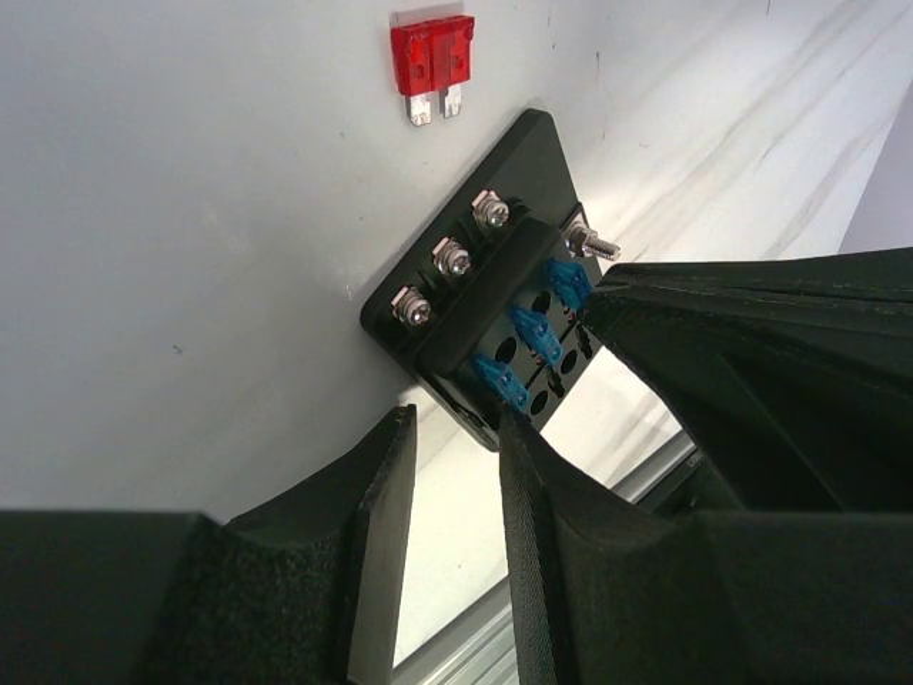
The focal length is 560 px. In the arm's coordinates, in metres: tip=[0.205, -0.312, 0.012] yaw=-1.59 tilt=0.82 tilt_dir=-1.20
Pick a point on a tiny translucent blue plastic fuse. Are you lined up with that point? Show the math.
Tiny translucent blue plastic fuse: pixel (534, 328)
Going straight down, the gripper lands at: (433, 412)
Offset right in the picture ≈ 0.017 m
Offset up in the picture ≈ 0.026 m
Picture right, in the arm's axes = (cos(yaw), sin(yaw)) = (cos(-1.59), sin(-1.59)) = (-0.019, -1.000)
Picture up, in the arm's axes = (-sin(yaw), cos(yaw)) = (1.000, -0.019)
Move = offset right × picture right + offset up × picture up = 0.017 × (-0.019, -1.000) + 0.026 × (1.000, -0.019) = (0.026, -0.017) m
New position = tip + move = (0.205, -0.312) + (0.026, -0.017) = (0.231, -0.329) m
Length of the move = √(0.026² + (-0.017)²) = 0.031 m
Lined up (within 0.02 m)? 0.031 ≥ 0.02, so no
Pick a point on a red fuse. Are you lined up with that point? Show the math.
Red fuse: pixel (430, 49)
Going straight down, the gripper lands at: (433, 412)
Offset right in the picture ≈ 0.005 m
Offset up in the picture ≈ 0.086 m
Picture right, in the arm's axes = (cos(yaw), sin(yaw)) = (cos(-1.59), sin(-1.59)) = (-0.019, -1.000)
Picture up, in the arm's axes = (-sin(yaw), cos(yaw)) = (1.000, -0.019)
Move = offset right × picture right + offset up × picture up = 0.005 × (-0.019, -1.000) + 0.086 × (1.000, -0.019) = (0.086, -0.007) m
New position = tip + move = (0.205, -0.312) + (0.086, -0.007) = (0.291, -0.319) m
Length of the move = √(0.086² + (-0.007)²) = 0.086 m
Lined up (within 0.02 m)? 0.086 ≥ 0.02, so no
